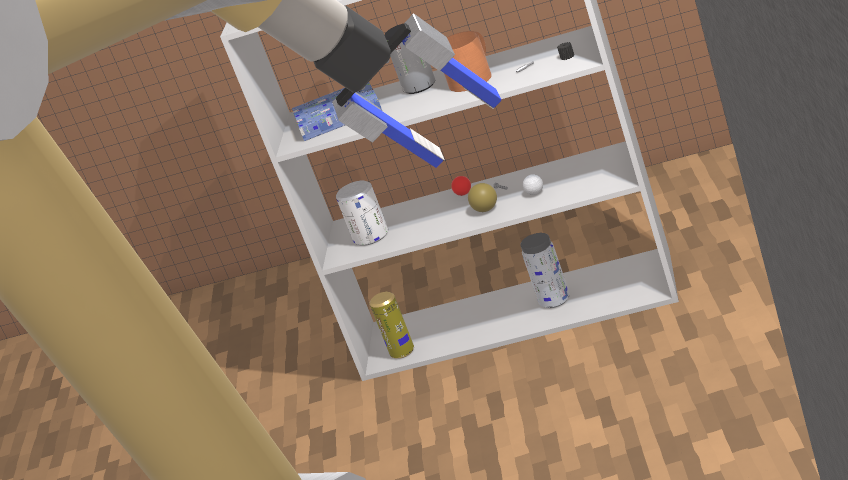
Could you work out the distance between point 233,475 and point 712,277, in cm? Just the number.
214.3
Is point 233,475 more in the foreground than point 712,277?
Yes
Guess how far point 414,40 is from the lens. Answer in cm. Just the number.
141.6
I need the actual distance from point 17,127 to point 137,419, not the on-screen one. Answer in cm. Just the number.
22.9
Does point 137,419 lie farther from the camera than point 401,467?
No
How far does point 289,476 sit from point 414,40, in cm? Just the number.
48.5
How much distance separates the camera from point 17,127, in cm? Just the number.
84.2
